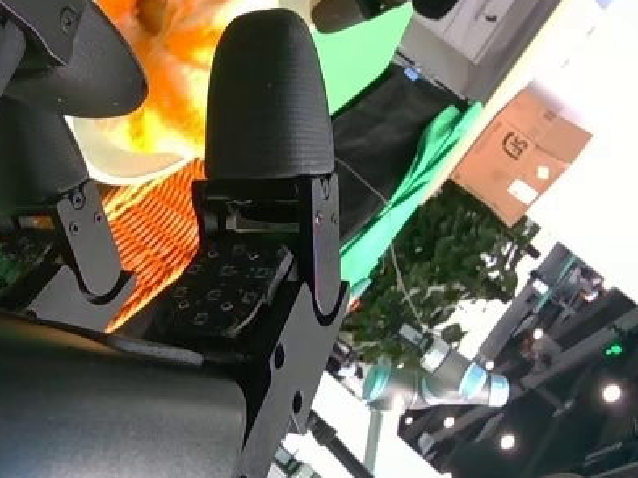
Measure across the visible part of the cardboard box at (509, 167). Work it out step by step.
True span ≈ 40.5 cm
Edge pixels: (483, 200), (557, 110)
Span in pixels = √((557 - 483)² + (200 - 110)²) = 117 px
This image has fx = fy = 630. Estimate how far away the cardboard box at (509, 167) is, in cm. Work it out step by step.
Distance from the camera = focal length · true span / span in pixels = 630 · 40.5 / 117 = 218.1 cm
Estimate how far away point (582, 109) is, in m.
2.261
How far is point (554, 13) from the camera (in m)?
1.735
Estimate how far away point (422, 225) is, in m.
4.106
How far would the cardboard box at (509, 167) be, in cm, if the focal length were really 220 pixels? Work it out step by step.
Distance from the camera = focal length · true span / span in pixels = 220 · 40.5 / 117 = 76.2 cm
